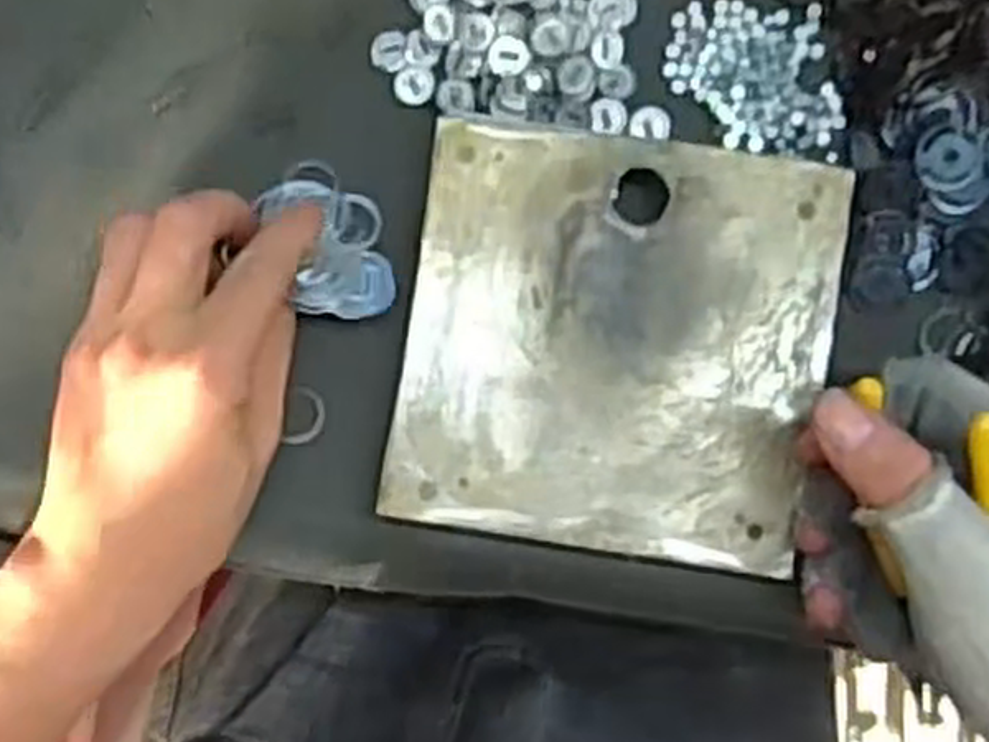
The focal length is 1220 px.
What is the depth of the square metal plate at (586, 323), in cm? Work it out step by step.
Endpoints: (409, 311), (825, 377)
Physical size: about 15.2 cm
Size in pixels = sqrt((825 - 409)^2 + (377 - 311)^2) = 421 px
Distance = focal length * physical size / size in pixels = 1220 * 15.2 / 421 = 44.0 cm
